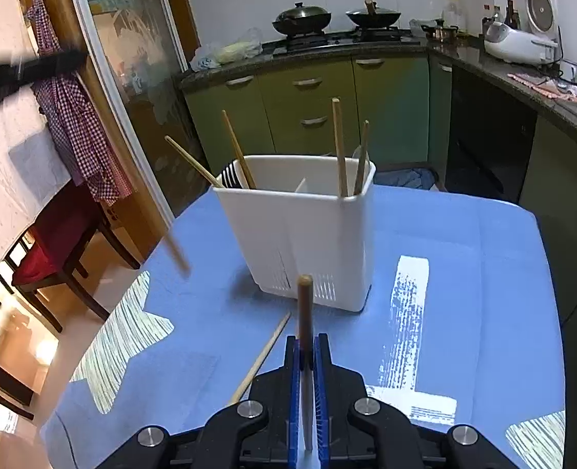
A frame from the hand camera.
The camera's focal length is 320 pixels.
(1) what is distance of the blue table at pixel <483, 292> to the camera
A rough figure will do. Write numbers in words.
Solution: thirty-two centimetres
(2) Give me the range from the camera to the point at <528, 387>. A rough figure will do. Write numbers in words.
Solution: twenty-two centimetres
(3) what is distance between the blue table at pixel <483, 292> and the white utensil holder at pixel <304, 230>
A rough figure will do. Write numbers in words.
Solution: twenty-three centimetres
